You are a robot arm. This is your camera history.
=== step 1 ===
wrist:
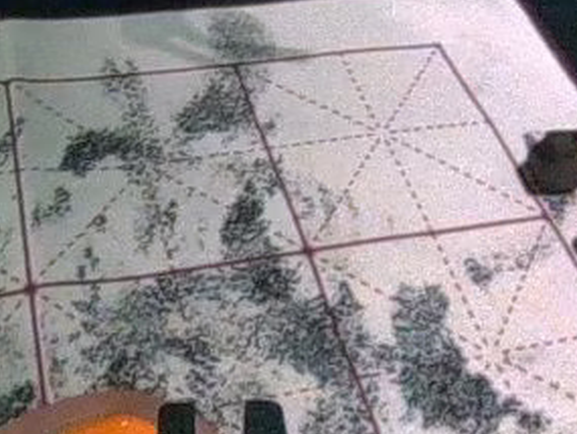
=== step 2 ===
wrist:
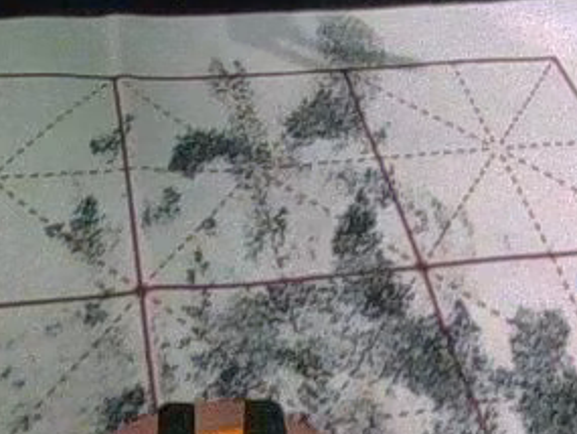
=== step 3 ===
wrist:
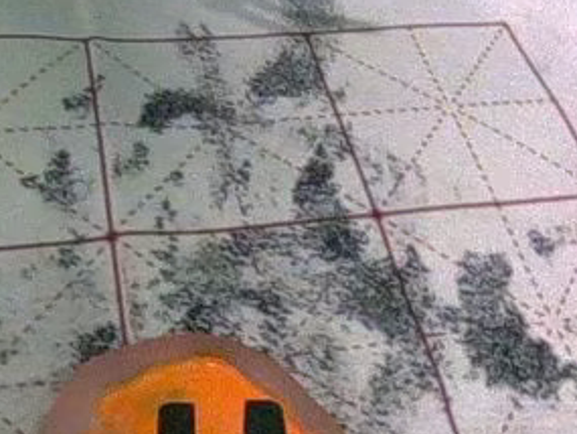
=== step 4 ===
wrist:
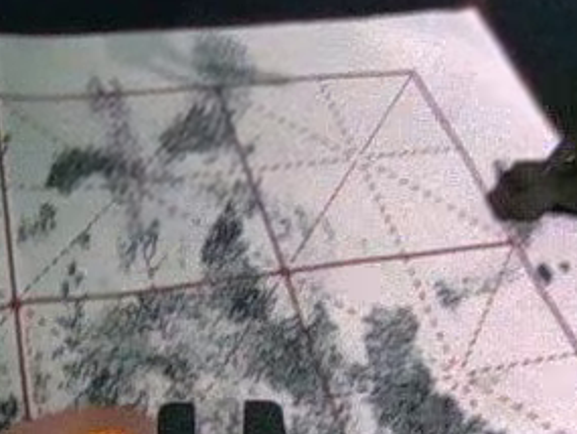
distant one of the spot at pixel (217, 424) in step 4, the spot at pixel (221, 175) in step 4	the spot at pixel (221, 175) in step 4
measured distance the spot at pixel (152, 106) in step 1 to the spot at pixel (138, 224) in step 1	60mm
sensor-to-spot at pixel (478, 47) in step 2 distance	362mm
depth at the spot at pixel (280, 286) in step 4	295mm
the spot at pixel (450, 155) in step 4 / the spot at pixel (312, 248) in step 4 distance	85mm
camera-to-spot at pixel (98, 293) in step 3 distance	261mm
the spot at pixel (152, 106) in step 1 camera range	320mm
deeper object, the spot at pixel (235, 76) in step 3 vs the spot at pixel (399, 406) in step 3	the spot at pixel (235, 76) in step 3
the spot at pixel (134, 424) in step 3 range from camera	224mm
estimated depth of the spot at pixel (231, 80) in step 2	326mm
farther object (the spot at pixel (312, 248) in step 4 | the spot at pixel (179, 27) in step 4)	the spot at pixel (179, 27) in step 4
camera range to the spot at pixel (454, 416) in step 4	279mm
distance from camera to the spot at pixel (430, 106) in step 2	336mm
